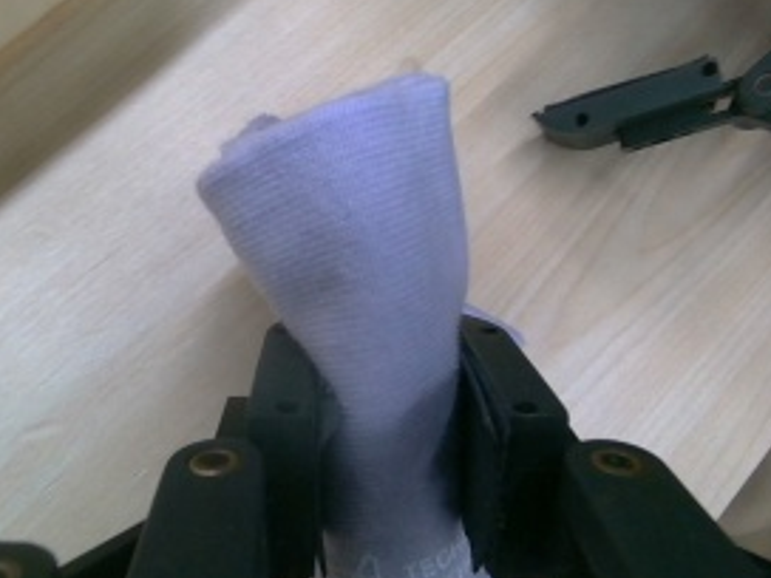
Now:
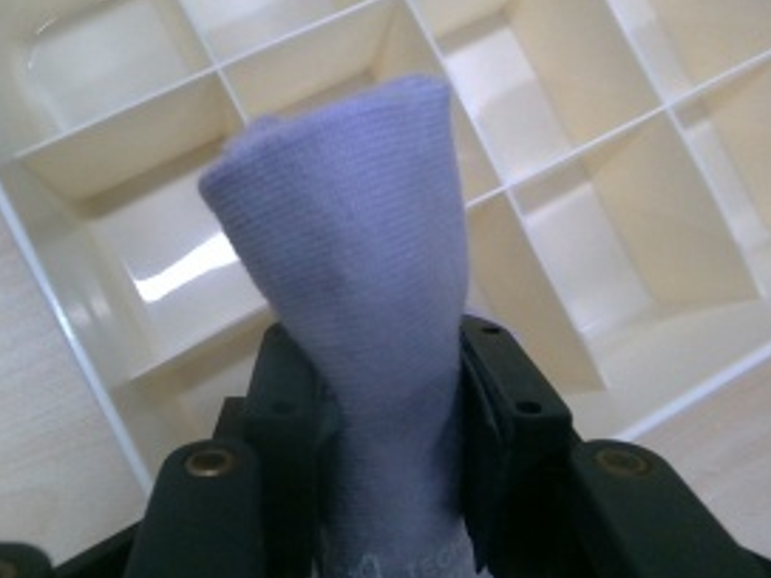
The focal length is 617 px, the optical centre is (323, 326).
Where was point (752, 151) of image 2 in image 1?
out of view
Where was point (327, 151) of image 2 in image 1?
moved
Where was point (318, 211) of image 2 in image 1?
moved
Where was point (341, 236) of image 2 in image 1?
moved
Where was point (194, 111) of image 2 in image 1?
out of view
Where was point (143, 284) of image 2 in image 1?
out of view
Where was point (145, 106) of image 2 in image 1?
out of view
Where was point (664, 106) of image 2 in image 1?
out of view
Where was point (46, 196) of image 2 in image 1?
out of view
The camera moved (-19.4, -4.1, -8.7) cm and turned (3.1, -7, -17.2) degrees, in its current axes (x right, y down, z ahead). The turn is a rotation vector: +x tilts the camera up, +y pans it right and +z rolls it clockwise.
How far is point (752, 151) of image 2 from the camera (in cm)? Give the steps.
Same point in image 1: out of view, so can't triangulate
Estimated depth ~ 22.7 cm
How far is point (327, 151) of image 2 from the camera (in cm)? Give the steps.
Same point in image 1: it moved, so can't triangulate
Estimated depth ~ 7.0 cm
